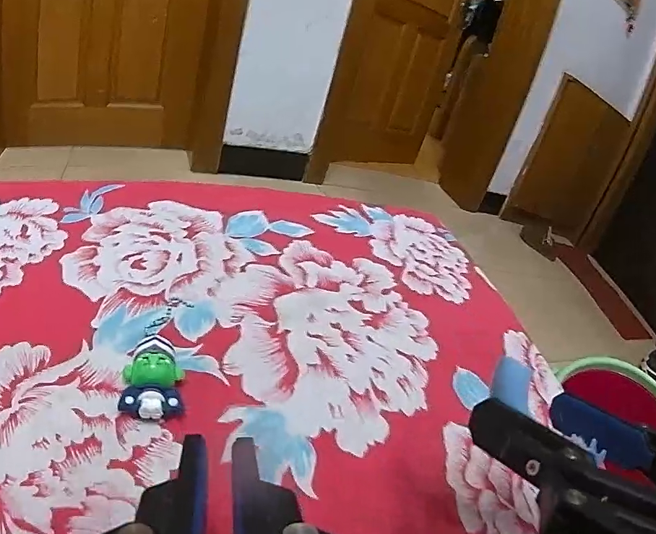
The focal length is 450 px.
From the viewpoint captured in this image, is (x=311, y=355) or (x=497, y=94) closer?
(x=311, y=355)

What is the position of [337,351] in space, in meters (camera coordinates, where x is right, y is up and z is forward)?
(0.006, -0.049, 0.261)

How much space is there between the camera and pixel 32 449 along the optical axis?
0.147 metres

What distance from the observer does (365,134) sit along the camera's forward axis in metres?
2.099

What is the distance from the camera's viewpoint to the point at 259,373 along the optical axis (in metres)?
0.228

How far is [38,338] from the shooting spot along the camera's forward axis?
0.195 meters

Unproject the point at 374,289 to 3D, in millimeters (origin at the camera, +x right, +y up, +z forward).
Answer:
(35, -16, 328)

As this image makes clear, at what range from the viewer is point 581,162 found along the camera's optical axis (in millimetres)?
2160

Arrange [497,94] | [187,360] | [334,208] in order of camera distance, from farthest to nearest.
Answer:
1. [497,94]
2. [334,208]
3. [187,360]

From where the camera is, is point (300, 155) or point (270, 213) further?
point (300, 155)

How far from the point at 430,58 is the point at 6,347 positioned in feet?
7.490

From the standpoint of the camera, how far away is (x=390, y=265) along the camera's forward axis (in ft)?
1.204

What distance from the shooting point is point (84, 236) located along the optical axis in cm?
27.6

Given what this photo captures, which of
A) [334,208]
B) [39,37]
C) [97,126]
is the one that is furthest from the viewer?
[97,126]

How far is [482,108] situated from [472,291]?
1971 millimetres

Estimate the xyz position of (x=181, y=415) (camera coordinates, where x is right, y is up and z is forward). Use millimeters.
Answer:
(-67, -69, 191)

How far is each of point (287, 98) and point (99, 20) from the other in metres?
0.756

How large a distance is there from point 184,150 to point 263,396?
168.2 cm

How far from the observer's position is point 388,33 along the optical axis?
179.8 centimetres

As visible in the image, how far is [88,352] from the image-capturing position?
0.200 meters

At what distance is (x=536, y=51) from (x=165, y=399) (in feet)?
7.063

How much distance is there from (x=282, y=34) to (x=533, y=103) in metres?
1.249

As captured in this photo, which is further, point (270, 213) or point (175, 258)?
point (270, 213)
